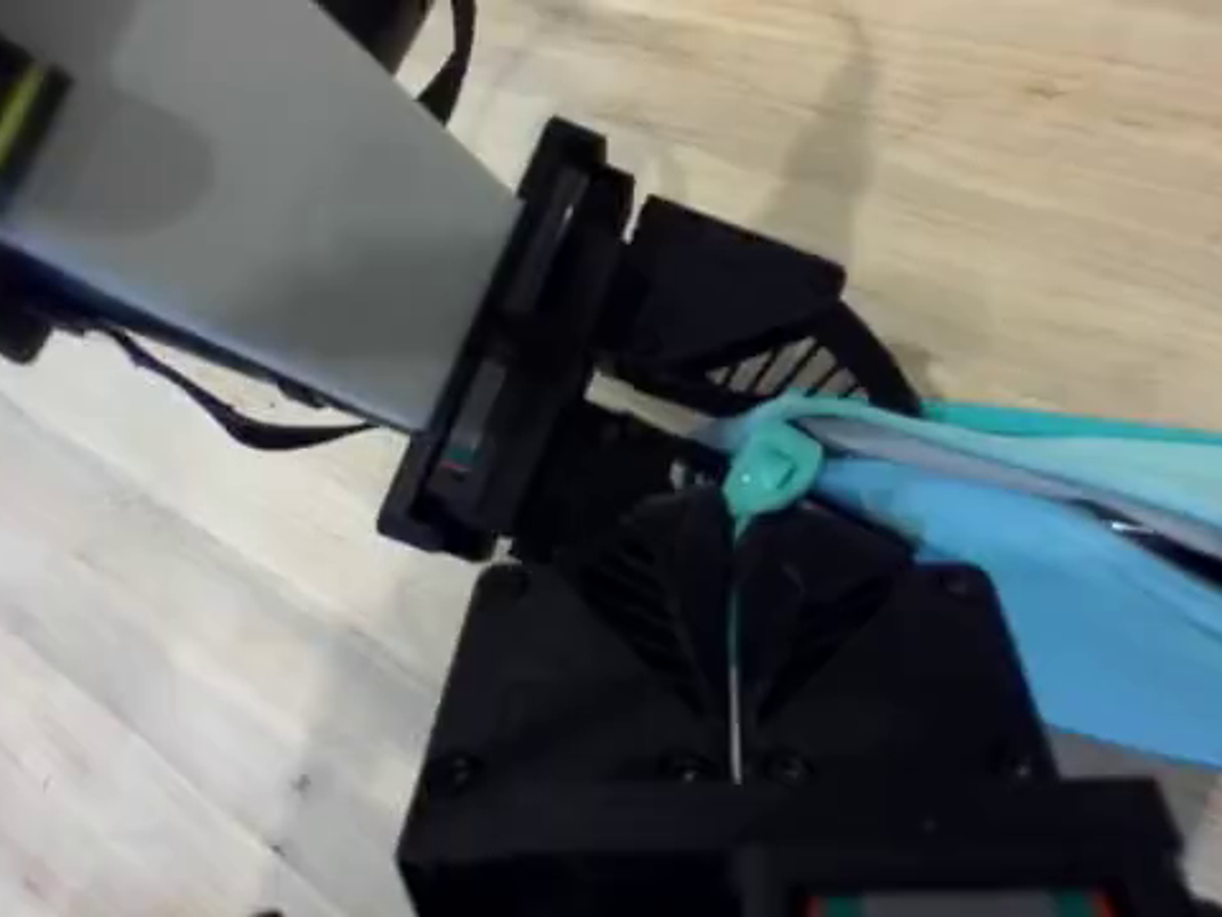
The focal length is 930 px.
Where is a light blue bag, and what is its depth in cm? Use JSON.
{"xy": [1182, 673], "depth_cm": 20.7}
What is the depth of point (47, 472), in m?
0.451
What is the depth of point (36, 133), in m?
0.118
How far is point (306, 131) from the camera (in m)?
0.151
